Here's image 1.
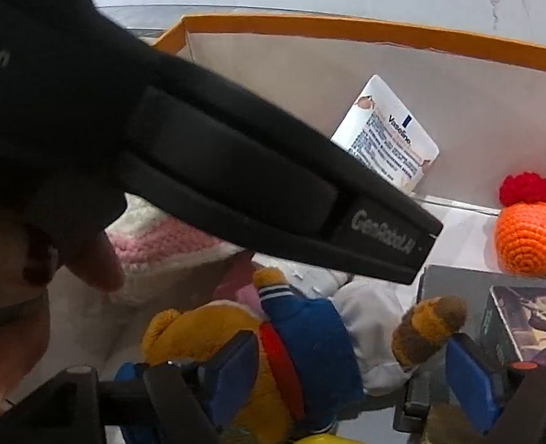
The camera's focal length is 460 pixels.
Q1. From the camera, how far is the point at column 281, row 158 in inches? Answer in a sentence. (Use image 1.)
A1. The point at column 281, row 158 sits about 3.1 in away.

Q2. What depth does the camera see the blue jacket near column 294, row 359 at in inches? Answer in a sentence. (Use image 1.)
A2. I'd estimate 6.2 in.

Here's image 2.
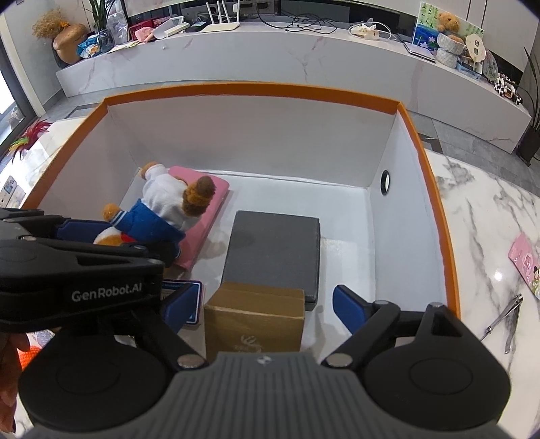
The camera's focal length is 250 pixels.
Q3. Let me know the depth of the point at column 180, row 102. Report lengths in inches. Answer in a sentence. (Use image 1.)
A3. It's 3.0 in away.

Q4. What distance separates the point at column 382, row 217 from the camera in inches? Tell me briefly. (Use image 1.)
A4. Estimated at 3.6 in.

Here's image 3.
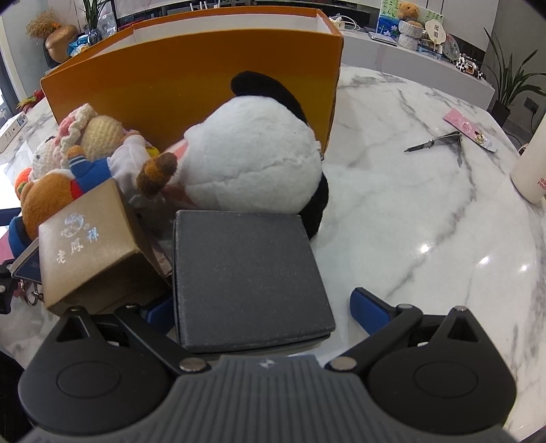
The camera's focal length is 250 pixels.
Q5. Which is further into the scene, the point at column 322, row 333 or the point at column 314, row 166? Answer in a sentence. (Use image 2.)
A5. The point at column 314, row 166 is further.

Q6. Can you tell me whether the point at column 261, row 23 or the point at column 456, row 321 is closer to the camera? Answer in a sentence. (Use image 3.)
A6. Pretty sure it's the point at column 456, row 321.

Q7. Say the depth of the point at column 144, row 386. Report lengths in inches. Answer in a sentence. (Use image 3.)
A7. It's roughly 1.8 in from the lens.

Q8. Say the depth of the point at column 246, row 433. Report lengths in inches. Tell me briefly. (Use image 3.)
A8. 1.5 in.

